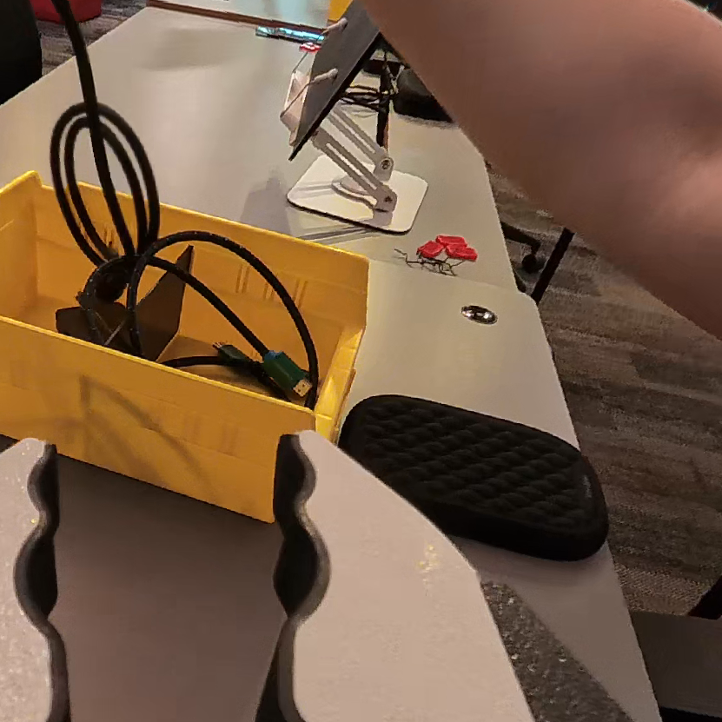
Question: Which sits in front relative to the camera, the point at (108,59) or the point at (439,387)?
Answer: The point at (439,387) is nearer the lens.

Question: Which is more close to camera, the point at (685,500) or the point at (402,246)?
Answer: The point at (402,246) sits closer.

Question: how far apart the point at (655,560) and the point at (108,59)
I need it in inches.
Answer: Best guess: 59.8 inches.

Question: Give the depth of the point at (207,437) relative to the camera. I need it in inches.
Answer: It's about 16.0 inches away.

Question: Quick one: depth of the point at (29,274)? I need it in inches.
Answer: Somewhere near 22.4 inches.

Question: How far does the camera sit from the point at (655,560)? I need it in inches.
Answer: I'd estimate 65.5 inches.

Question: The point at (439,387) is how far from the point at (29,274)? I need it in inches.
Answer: It comes to 14.3 inches.

